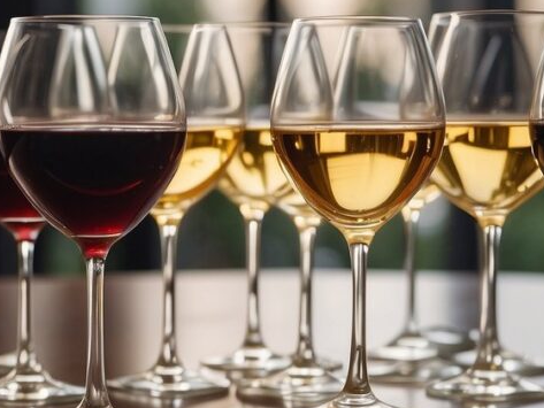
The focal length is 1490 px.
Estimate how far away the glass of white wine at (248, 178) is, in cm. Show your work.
Endpoints: (248, 22), (246, 377)
Actual span ≈ 32.5 cm
Span in pixels = √((248 - 246)² + (377 - 22)²) = 355 px
Distance from the camera = focal length · actual span / span in pixels = 1490 · 32.5 / 355 = 136.4 cm
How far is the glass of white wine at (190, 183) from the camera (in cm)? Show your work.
Endpoints: (192, 25), (169, 399)
Actual span ≈ 32.0 cm
Span in pixels = √((192 - 169)² + (399 - 25)²) = 375 px
Distance from the camera = focal length · actual span / span in pixels = 1490 · 32.0 / 375 = 127.1 cm
